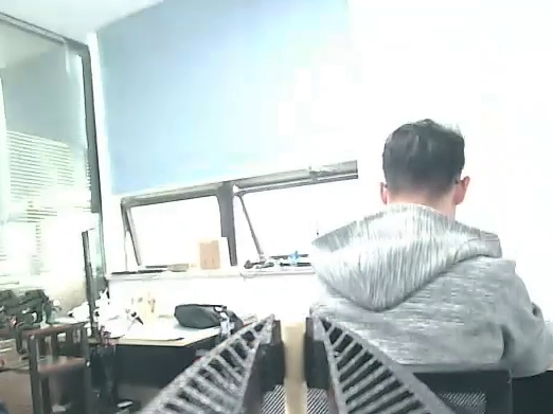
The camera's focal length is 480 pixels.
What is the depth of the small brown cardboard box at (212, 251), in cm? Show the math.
True size ≈ 14.8 cm
Opposite edges: (211, 240), (215, 268)
Size in pixels = √((215 − 211)² + (268 − 240)²) = 28 px
Depth = focal length × true size ÷ size in pixels = 480 × 14.8 ÷ 28 = 253.7 cm
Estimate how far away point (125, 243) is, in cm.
284.6
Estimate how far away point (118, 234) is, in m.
2.868
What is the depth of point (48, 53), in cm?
288.3
